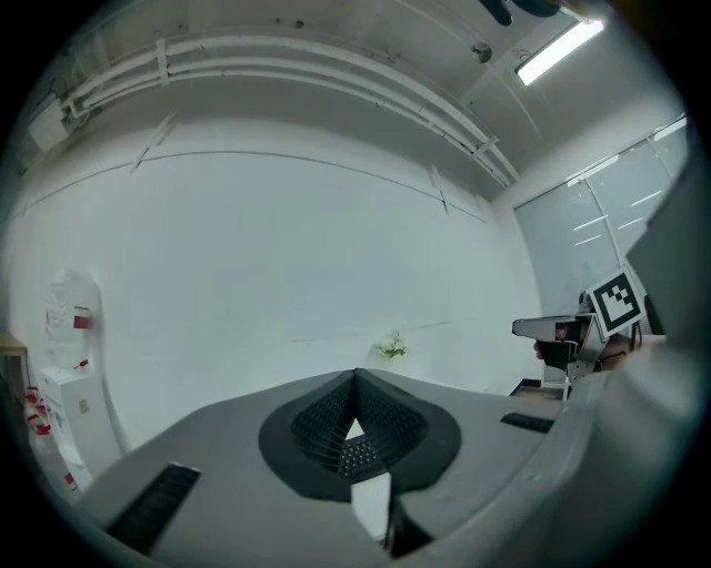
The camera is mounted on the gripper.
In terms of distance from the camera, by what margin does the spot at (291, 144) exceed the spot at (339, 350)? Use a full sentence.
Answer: The spot at (291, 144) is farther from the camera than the spot at (339, 350) by 18.7 cm.
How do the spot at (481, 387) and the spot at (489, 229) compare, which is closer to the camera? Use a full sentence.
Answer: Between the spot at (489, 229) and the spot at (481, 387), the nearer to the camera turns out to be the spot at (481, 387).
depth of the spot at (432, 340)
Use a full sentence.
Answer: The spot at (432, 340) appears at a camera distance of 101.0 cm.
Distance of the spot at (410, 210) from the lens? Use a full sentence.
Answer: From the look of it, the spot at (410, 210) is 123.2 cm from the camera.
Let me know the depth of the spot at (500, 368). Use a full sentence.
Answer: Relative to the camera, the spot at (500, 368) sits at a depth of 128.8 cm.
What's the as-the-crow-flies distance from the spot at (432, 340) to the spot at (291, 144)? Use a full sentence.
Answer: distance from the spot at (432, 340) to the spot at (291, 144) is roughly 168.8 cm
